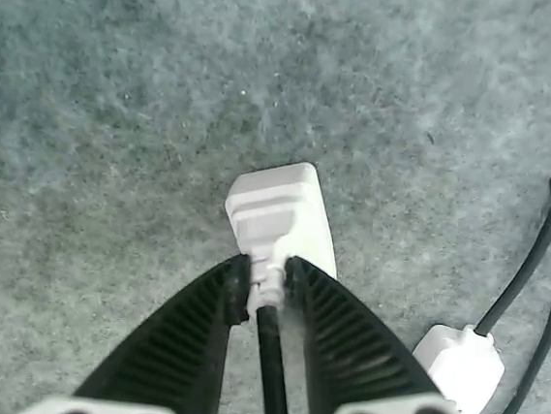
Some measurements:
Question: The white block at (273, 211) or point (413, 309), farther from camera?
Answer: Point (413, 309)

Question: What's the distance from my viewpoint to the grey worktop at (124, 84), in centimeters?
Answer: ~14 cm

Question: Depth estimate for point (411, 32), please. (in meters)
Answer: ~0.13 m

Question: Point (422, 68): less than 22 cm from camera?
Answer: Yes

